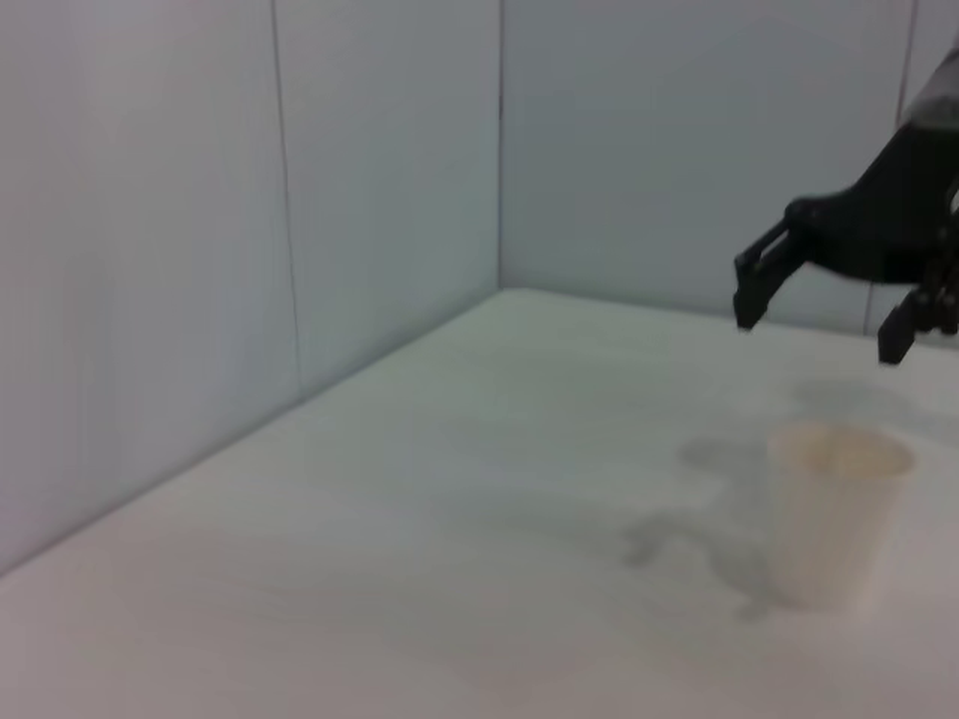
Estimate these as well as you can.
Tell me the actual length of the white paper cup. Maybe 9.6 cm.
